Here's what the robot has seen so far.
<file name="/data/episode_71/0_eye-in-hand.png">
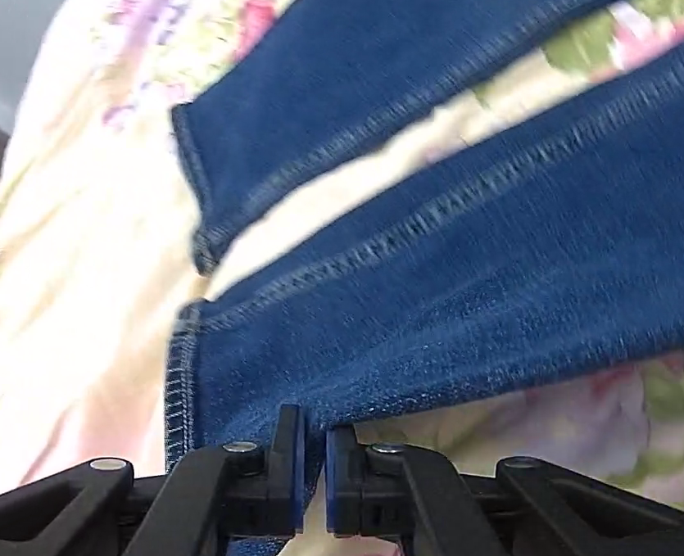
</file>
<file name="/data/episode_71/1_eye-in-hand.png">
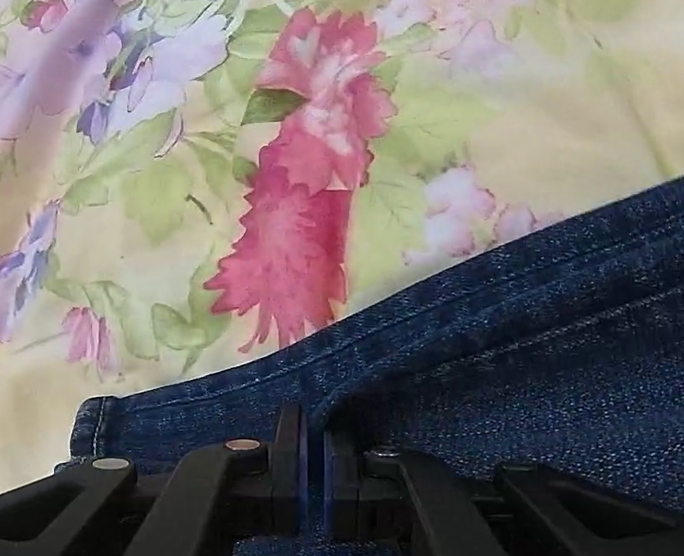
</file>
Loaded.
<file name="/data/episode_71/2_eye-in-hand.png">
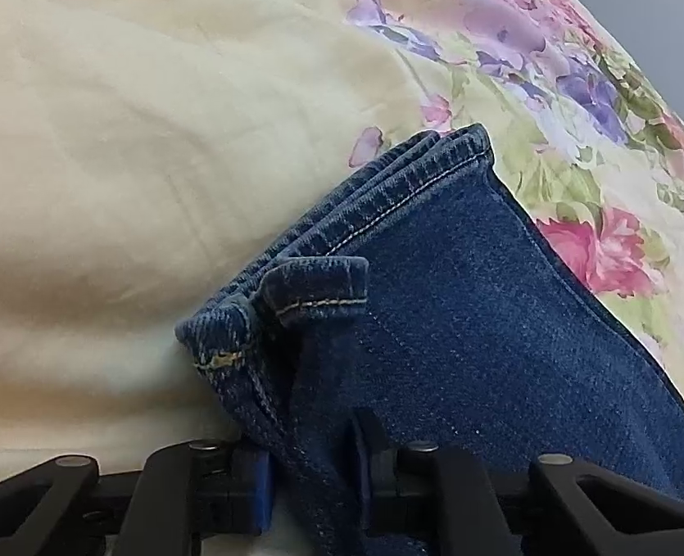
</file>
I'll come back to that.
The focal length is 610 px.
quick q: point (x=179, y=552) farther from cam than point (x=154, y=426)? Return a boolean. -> false
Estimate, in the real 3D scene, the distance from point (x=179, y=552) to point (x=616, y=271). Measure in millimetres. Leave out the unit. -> 268
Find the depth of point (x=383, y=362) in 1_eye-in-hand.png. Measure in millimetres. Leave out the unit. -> 133
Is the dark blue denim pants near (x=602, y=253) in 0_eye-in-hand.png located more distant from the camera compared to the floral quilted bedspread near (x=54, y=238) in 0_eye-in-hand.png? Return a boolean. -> false
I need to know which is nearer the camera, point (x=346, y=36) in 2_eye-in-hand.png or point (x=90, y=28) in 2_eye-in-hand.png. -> point (x=90, y=28) in 2_eye-in-hand.png
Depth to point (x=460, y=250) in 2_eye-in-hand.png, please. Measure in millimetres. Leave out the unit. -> 200
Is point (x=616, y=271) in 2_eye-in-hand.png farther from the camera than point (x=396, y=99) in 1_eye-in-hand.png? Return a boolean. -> true
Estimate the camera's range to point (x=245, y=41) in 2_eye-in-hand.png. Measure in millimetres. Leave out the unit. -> 198
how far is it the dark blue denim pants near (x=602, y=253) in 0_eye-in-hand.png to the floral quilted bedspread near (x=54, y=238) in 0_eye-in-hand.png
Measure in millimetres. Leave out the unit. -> 406
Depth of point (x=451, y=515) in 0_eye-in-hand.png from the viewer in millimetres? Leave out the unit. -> 82
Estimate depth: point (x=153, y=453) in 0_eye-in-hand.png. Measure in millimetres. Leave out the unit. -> 294
